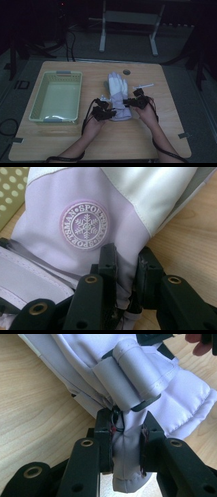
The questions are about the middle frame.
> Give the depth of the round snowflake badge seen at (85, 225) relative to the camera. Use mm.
88 mm
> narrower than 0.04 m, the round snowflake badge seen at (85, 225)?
yes
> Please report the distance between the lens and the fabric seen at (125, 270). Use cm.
9.3 cm
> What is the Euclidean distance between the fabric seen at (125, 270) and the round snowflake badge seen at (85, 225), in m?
0.037 m
